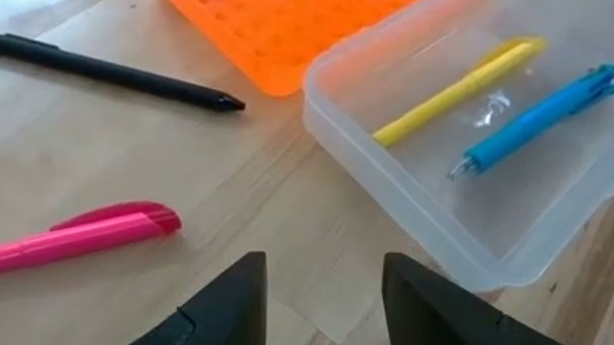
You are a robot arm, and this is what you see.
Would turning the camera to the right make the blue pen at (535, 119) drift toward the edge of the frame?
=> no
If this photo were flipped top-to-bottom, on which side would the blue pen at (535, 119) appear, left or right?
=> right
